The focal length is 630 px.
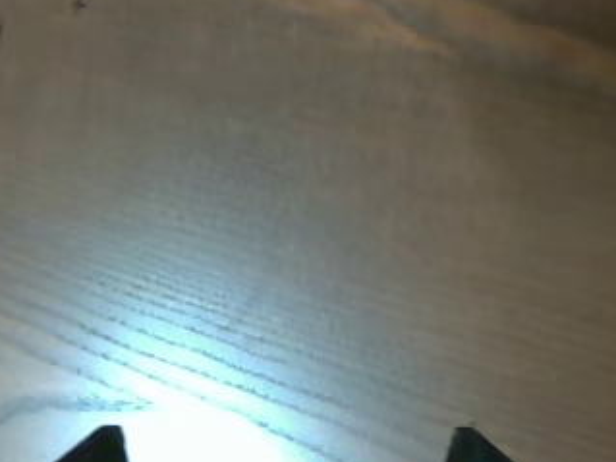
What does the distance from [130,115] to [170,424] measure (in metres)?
0.138

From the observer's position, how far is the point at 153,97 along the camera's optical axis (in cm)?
26.7

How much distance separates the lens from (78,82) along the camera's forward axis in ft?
0.885

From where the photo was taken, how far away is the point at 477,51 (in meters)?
0.253

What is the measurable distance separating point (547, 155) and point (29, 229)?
22.3 cm

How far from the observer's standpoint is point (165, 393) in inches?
10.88

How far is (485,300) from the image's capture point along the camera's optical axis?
0.259 meters

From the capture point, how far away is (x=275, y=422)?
0.893 ft

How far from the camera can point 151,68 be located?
10.48 inches

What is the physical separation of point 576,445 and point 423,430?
0.062 metres

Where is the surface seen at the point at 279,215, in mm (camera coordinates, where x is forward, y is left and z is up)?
(265, 12, 6)

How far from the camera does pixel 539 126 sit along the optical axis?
0.829ft

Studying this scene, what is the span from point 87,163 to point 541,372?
21.2 centimetres

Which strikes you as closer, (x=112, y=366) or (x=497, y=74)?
(x=497, y=74)

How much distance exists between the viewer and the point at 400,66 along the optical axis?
10.08 inches

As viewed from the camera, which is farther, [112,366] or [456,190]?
[112,366]

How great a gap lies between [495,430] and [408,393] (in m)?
0.039

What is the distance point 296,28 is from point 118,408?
184mm

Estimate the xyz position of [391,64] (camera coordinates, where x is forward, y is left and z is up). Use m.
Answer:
(0.256, -0.033, 0.067)

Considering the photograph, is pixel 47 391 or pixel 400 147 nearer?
pixel 400 147

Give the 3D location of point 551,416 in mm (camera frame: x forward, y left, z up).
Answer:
(260, -101, -77)
